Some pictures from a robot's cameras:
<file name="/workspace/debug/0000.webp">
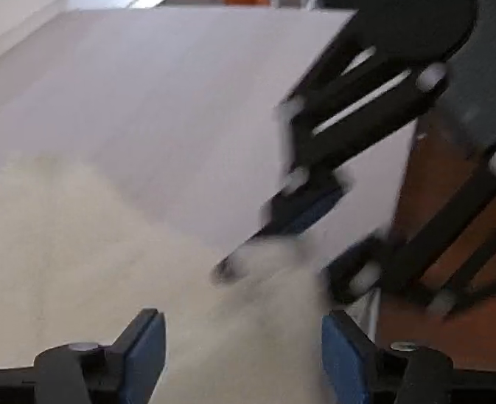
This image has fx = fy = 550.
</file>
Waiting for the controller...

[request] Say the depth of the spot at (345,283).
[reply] 7.3 in
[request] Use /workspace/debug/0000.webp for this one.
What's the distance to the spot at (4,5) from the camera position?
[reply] 18.4 in
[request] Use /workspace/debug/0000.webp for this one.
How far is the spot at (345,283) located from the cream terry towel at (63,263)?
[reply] 5.9 in
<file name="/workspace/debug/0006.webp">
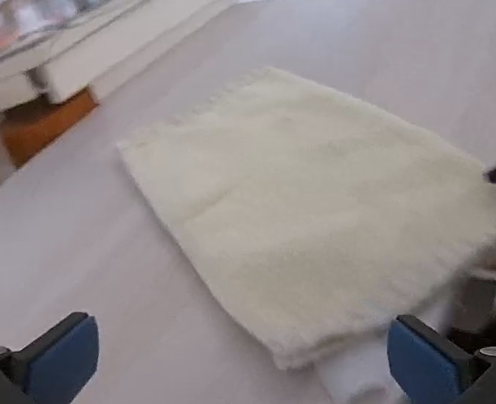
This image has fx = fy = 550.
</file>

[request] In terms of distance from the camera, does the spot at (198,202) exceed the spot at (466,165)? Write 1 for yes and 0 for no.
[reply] 1
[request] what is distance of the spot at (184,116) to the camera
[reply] 16.6 in
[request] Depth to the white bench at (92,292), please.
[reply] 11.3 in
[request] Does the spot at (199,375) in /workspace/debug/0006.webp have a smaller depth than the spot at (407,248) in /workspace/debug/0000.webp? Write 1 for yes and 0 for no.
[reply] 0
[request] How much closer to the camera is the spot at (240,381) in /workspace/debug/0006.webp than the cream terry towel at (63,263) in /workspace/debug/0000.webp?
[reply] 2.1 in
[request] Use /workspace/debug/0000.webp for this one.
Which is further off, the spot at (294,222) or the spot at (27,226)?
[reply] the spot at (27,226)
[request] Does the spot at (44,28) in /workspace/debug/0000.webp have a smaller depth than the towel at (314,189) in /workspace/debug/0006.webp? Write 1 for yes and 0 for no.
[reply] 0
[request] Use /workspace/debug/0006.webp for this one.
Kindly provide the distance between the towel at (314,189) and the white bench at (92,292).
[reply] 5.2 in
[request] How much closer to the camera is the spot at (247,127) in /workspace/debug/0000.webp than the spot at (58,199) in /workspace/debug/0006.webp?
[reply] 2.1 in
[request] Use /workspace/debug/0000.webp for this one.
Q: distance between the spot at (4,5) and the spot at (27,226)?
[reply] 11.4 in
